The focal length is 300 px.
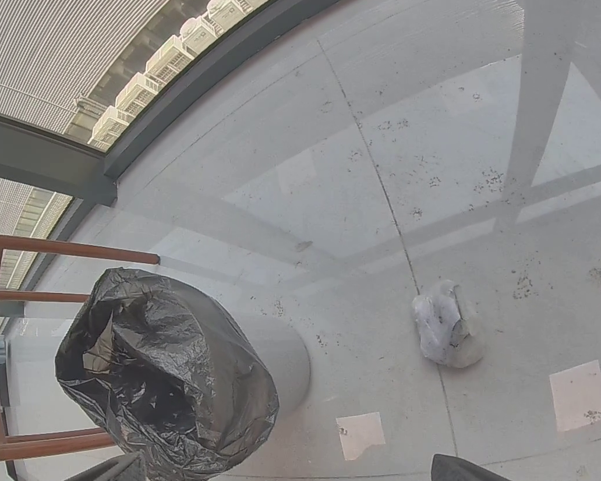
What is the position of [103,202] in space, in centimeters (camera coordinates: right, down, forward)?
(-67.7, -15.9, 95.5)

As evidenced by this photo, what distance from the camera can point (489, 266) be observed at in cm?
37.9

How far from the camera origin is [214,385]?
25.4 centimetres

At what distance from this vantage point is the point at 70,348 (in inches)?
12.26

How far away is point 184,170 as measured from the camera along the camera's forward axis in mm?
773

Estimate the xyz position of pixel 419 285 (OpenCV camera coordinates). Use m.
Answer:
(0.172, 0.060, 0.420)

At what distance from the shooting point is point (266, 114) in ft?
2.190

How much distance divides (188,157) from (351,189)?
0.477 m

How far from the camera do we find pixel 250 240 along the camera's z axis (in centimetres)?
59.7

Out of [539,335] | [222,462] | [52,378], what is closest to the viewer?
[222,462]

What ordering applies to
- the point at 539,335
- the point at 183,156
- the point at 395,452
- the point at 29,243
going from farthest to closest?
the point at 183,156, the point at 29,243, the point at 395,452, the point at 539,335

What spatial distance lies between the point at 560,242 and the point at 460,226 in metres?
0.142

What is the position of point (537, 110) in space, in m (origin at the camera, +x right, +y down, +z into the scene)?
(0.357, -0.218, 0.394)

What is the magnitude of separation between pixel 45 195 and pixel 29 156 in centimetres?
35.8

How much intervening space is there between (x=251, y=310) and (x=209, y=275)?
0.465 feet

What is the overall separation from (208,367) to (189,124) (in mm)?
751

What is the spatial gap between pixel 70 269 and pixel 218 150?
0.932 metres

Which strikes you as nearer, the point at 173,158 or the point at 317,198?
the point at 317,198

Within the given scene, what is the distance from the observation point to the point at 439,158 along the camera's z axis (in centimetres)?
45.4

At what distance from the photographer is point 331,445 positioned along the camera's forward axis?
16.17 inches

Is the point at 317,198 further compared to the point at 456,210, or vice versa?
the point at 317,198

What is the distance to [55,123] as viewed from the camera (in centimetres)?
79.8
